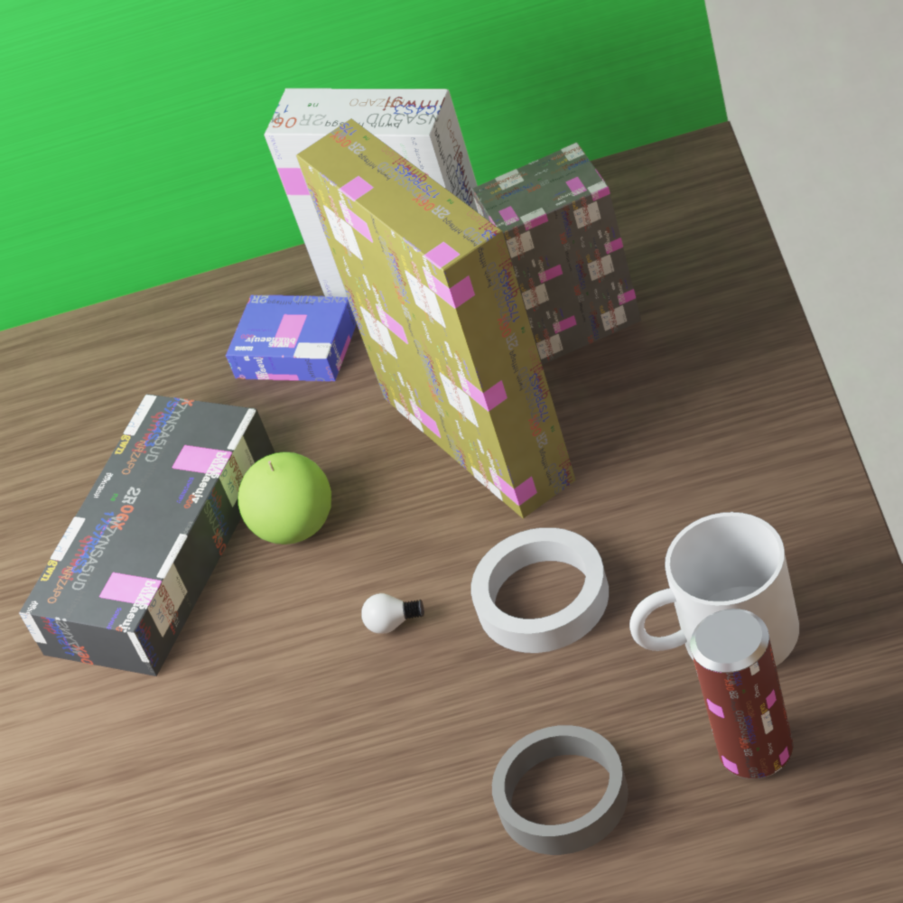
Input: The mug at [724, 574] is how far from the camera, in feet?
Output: 6.0
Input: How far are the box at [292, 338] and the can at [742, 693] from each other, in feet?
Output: 2.0
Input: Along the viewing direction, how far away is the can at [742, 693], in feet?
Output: 5.5
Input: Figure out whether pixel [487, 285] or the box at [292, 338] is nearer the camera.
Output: pixel [487, 285]
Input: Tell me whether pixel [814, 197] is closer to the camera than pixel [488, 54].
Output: no
